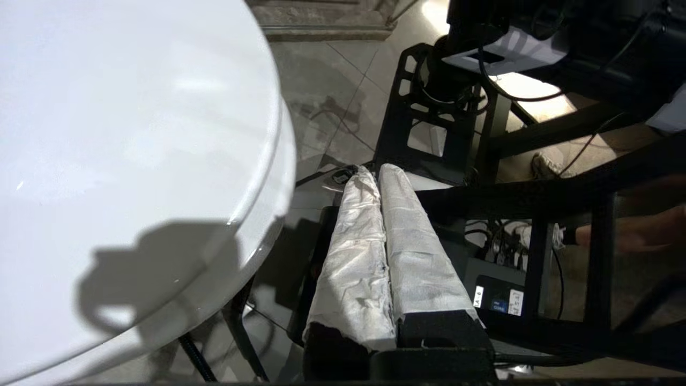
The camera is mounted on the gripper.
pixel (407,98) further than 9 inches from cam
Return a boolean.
true
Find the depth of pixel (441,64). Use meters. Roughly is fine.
about 0.48 meters
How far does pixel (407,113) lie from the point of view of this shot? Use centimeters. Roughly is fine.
about 54 centimeters
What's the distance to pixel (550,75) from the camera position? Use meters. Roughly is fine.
about 0.41 meters
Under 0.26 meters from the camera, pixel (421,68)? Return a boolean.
false
